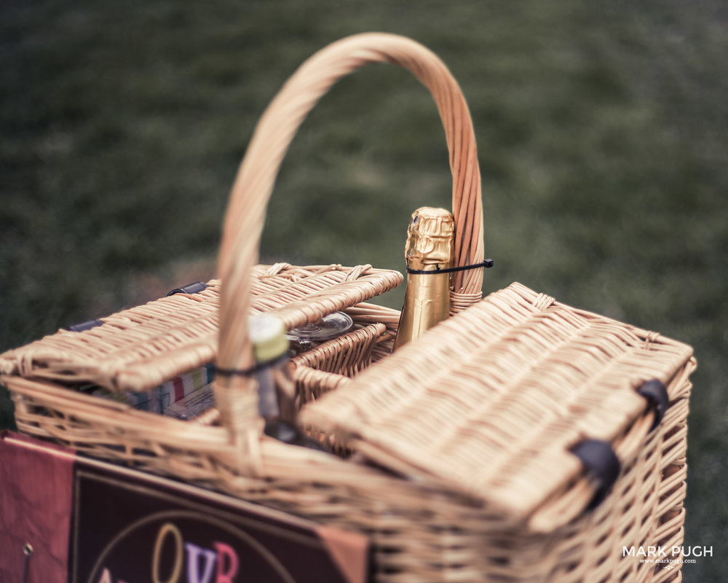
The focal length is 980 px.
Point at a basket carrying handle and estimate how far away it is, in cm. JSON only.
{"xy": [265, 178], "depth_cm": 57.1}
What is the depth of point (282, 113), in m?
0.58
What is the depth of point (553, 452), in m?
0.57
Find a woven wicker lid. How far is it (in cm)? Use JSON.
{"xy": [504, 400], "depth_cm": 61.7}
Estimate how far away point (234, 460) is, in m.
0.59
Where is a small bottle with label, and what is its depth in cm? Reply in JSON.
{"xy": [276, 381], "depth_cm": 61.7}
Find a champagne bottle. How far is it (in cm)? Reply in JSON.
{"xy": [426, 285], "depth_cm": 77.3}
